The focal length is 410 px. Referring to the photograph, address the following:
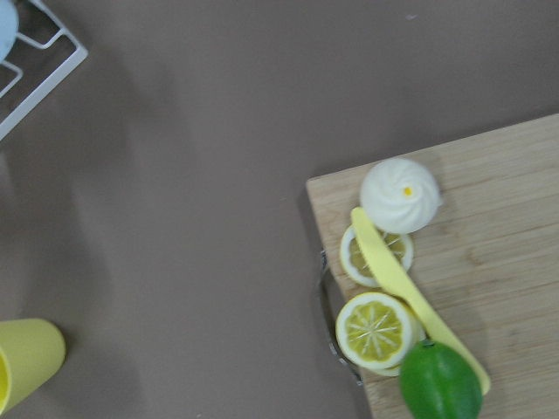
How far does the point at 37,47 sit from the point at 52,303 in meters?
0.246

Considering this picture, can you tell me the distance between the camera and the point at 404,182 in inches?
11.89

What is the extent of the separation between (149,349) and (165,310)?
0.038 m

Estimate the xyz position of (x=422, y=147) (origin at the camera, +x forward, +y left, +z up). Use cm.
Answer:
(35.4, -12.4, 5.6)

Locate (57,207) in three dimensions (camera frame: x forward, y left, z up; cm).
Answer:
(38.9, 21.3, 0.4)

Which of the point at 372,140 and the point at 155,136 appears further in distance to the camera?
the point at 155,136

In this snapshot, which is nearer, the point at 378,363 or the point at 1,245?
the point at 378,363

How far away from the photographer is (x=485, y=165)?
1.099 ft

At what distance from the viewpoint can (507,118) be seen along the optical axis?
34.9 centimetres

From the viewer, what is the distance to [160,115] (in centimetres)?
38.4

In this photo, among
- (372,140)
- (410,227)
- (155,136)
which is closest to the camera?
(410,227)

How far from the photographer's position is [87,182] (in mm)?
387

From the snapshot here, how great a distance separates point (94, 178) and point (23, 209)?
7.8cm

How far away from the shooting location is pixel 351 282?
33.9 centimetres

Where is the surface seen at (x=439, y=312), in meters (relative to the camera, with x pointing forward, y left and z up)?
(0.331, -0.130, -0.082)

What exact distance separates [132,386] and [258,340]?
124 millimetres

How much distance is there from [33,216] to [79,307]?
99 millimetres

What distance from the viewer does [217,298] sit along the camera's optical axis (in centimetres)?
36.5

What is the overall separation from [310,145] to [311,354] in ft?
0.605

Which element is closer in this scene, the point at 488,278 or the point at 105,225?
the point at 488,278

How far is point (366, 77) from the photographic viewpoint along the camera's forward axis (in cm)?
36.4

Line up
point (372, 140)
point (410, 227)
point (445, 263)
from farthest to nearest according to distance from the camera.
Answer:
point (372, 140) > point (445, 263) > point (410, 227)

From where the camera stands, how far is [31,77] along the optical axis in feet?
1.299
